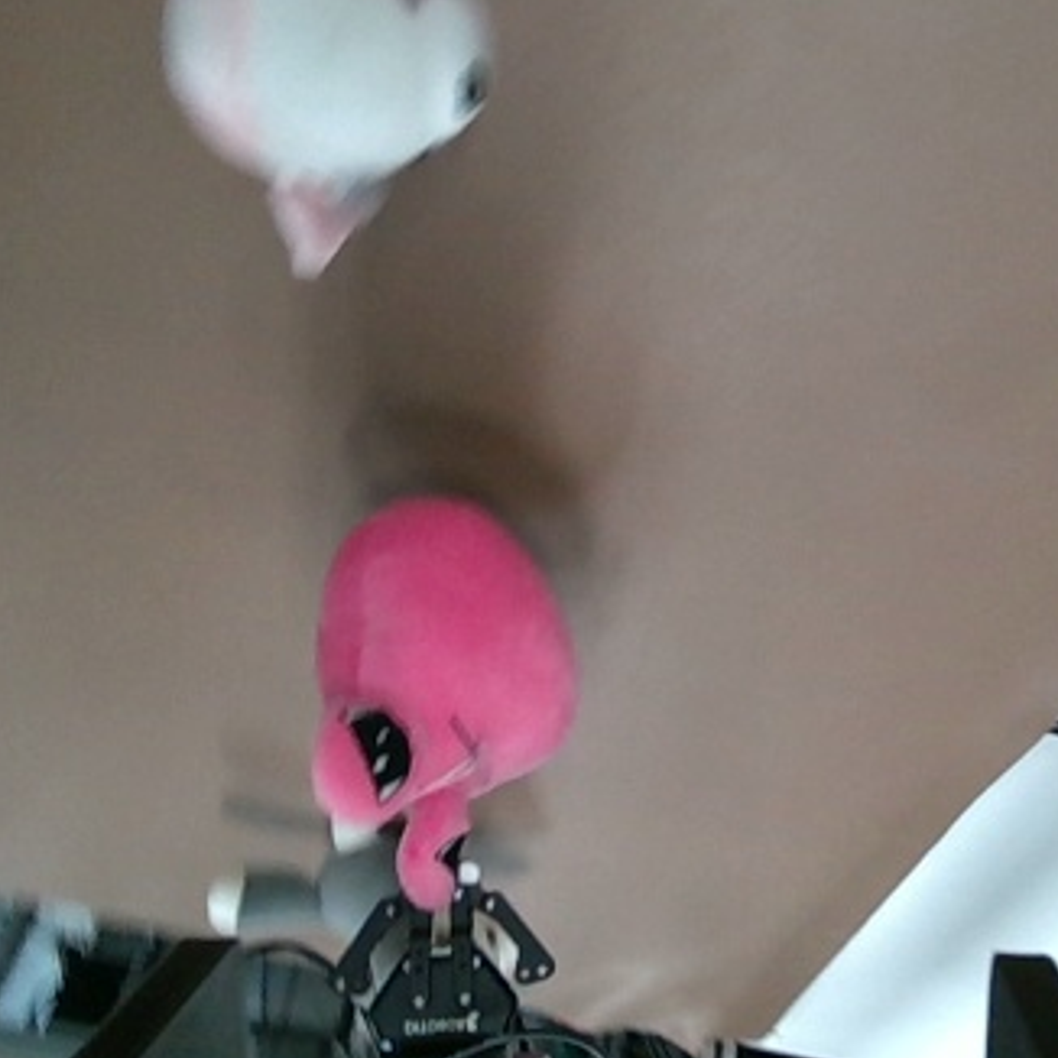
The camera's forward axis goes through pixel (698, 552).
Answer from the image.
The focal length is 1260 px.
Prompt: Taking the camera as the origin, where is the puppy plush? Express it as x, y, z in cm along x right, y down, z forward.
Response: (-13.7, -18.5, 44.6)

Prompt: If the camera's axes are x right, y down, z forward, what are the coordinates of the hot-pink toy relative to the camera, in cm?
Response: (-13.5, 6.1, 66.9)

